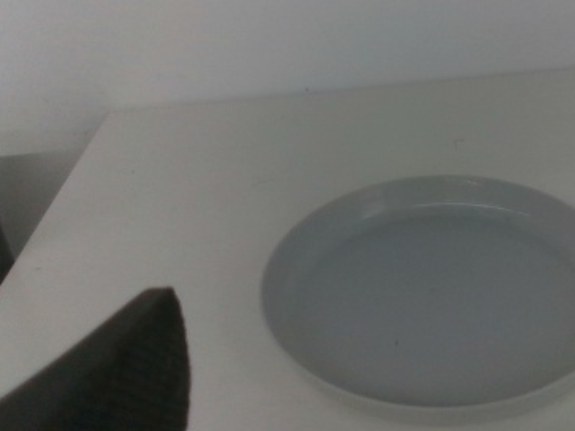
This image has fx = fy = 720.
* **the grey bowl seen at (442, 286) left or right of hand:** right
* **the grey bowl offset from the fingertips along pointing direction (inches):** 9
